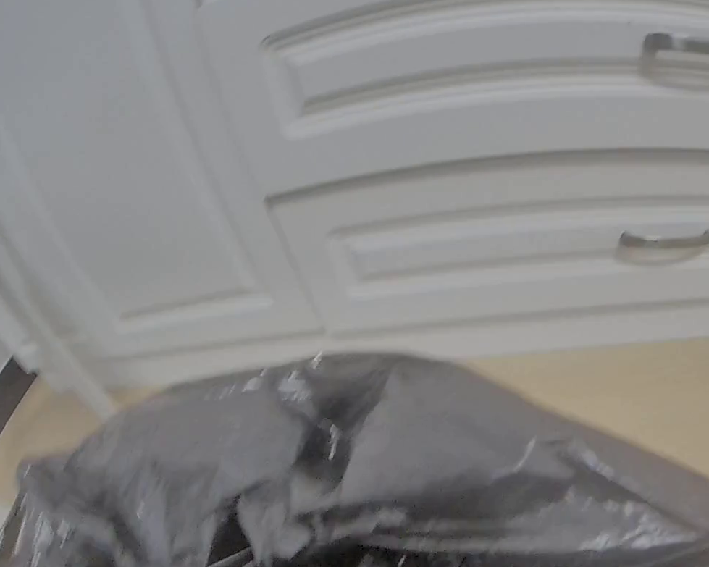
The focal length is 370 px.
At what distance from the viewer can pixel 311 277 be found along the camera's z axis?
0.436m

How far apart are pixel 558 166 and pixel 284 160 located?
24.5cm

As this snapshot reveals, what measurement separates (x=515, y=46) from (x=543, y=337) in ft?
1.059

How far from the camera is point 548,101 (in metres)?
0.263

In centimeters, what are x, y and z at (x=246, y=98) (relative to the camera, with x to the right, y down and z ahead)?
(-9.9, -16.0, 32.8)

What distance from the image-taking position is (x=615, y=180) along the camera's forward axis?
28.5cm

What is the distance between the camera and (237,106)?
33.4 centimetres

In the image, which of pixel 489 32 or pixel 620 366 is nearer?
pixel 489 32

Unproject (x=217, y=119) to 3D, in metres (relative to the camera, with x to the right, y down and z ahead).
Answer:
(-0.132, -0.153, 0.352)

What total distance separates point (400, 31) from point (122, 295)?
0.489 m

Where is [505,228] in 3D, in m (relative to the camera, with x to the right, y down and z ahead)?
(0.142, -0.057, 0.346)

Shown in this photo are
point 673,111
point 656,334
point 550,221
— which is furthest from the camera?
point 656,334

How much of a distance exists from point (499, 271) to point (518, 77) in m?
0.191

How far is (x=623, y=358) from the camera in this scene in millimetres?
382

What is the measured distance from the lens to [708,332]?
345mm

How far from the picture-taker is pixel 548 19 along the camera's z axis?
0.752ft

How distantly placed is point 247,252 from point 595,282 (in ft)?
1.264

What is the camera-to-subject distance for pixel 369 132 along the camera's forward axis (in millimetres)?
320

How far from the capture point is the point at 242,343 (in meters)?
0.543

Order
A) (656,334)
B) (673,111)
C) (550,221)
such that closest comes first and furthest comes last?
1. (673,111)
2. (550,221)
3. (656,334)

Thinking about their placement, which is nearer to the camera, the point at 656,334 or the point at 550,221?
the point at 550,221

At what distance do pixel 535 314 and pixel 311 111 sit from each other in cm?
31.5

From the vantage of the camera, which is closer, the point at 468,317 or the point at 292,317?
the point at 468,317
